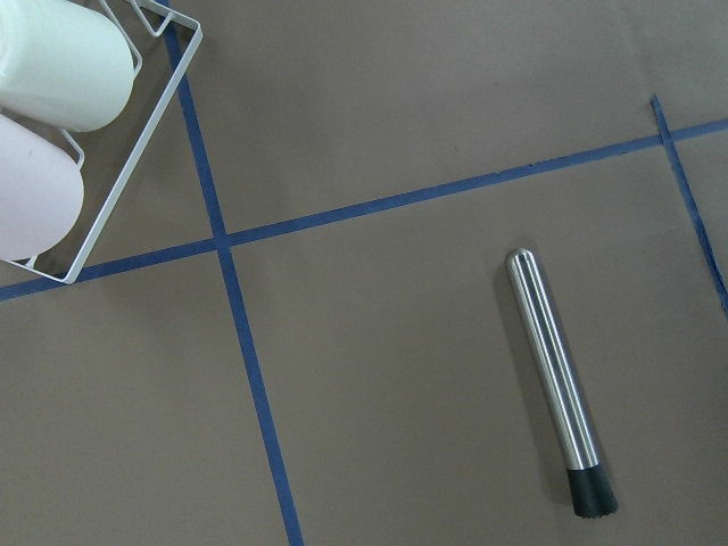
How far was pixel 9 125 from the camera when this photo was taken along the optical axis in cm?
26.5

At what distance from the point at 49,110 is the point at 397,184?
0.247 metres

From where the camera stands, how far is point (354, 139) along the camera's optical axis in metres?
0.434

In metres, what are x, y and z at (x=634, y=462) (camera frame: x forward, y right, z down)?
(0.427, 0.218, 0.151)

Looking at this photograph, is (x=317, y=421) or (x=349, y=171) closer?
(x=317, y=421)

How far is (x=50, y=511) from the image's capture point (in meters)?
0.364

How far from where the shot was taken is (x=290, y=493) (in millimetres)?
388

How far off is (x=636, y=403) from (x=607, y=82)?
0.924 ft

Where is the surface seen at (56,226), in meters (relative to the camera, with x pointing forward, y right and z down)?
(0.299, -0.174, -0.028)

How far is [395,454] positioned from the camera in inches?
15.84

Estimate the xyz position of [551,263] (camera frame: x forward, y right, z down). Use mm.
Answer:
(442, 156, -11)

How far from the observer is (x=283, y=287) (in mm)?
409

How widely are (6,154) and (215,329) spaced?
183 millimetres

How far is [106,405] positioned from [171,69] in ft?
0.859

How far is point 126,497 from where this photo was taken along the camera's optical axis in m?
0.372

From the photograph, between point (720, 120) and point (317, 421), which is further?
point (720, 120)

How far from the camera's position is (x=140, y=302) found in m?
0.393

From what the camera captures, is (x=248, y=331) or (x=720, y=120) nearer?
(x=248, y=331)

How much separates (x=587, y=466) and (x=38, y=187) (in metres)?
0.410

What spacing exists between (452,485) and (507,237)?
0.664ft

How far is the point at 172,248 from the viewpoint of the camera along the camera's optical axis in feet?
1.318
